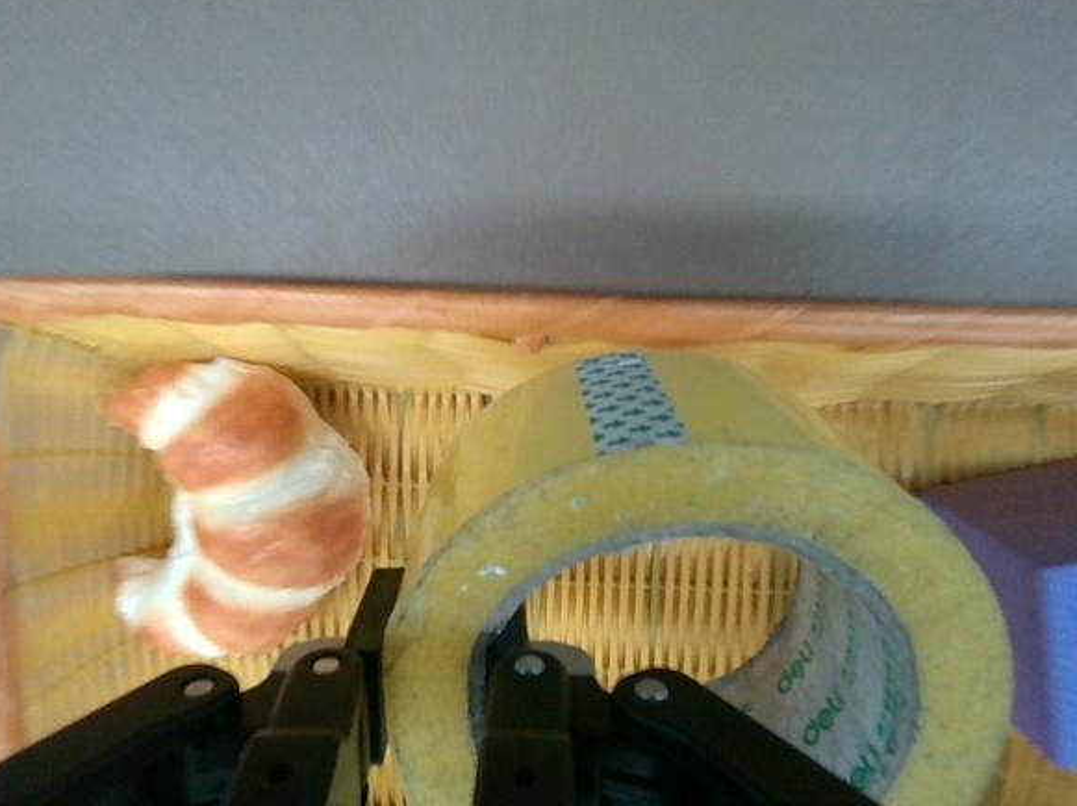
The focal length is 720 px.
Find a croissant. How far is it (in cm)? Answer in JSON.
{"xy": [271, 490], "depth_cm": 20.7}
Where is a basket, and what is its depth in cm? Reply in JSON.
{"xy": [948, 393], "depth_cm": 22.6}
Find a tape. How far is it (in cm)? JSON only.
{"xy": [618, 453], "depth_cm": 11.0}
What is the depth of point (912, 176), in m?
0.233
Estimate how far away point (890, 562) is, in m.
0.113
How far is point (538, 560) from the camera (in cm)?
11.7
